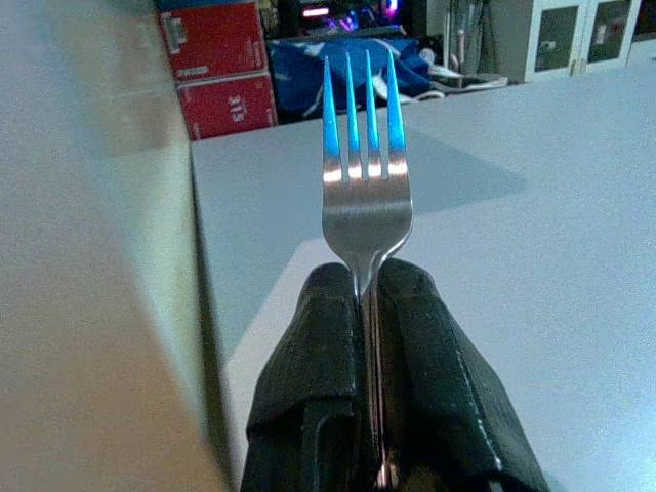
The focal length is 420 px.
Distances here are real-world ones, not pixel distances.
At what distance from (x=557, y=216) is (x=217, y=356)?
0.908 feet

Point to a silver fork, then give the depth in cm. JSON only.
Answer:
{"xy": [363, 174], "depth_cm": 12.6}

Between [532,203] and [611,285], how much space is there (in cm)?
12.5

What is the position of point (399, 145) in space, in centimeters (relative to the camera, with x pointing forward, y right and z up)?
(13.0, 2.1, 3.1)

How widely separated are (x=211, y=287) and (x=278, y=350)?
23.4 centimetres

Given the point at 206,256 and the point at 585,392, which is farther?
the point at 206,256

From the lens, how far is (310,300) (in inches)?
3.05

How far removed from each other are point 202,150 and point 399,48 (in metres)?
0.51

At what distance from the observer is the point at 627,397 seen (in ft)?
0.59

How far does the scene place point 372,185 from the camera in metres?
0.12

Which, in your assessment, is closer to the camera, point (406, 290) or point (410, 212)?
point (406, 290)

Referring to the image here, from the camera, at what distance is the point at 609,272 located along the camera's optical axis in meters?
0.26

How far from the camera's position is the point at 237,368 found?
0.713 feet

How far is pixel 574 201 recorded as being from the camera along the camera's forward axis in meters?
0.35

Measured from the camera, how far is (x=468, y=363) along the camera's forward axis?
0.211 ft

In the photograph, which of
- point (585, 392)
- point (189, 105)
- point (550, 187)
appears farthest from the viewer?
point (189, 105)

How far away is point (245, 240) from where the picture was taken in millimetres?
353

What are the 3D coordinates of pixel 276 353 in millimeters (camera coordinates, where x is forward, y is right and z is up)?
(71, -10, -19)
